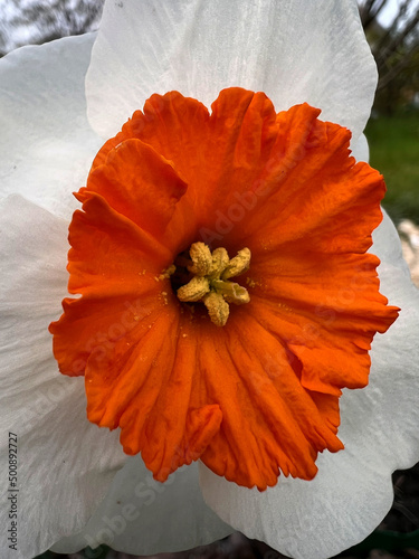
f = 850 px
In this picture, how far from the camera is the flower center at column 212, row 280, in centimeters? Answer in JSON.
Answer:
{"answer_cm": 11.6}
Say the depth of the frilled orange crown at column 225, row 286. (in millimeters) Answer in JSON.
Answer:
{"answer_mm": 115}
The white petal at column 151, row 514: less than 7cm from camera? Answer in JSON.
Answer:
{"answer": false}
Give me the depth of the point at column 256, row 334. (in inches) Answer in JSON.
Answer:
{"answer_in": 4.4}
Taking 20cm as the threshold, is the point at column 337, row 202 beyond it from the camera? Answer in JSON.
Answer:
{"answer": false}
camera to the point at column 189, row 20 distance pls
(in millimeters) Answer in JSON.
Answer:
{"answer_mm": 115}
